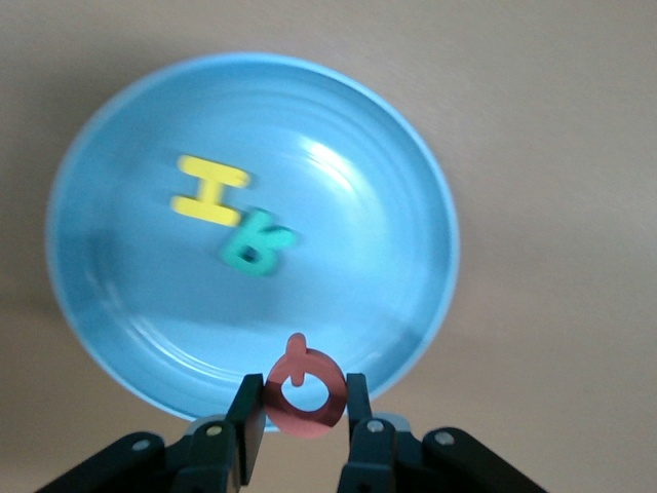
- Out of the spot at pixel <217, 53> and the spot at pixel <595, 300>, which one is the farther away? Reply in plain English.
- The farther one is the spot at pixel <595, 300>.
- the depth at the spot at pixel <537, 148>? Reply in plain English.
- Close to 8.5 inches.
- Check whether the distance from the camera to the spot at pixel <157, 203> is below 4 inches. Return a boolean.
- false
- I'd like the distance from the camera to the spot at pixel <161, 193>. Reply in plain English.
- 7.8 inches, roughly.
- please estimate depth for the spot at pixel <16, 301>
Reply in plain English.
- 8.3 inches or so.
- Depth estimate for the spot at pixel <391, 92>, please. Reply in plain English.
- The spot at pixel <391, 92> sits about 7.9 inches away.
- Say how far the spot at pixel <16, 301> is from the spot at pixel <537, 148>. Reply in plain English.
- About 11.6 inches apart.
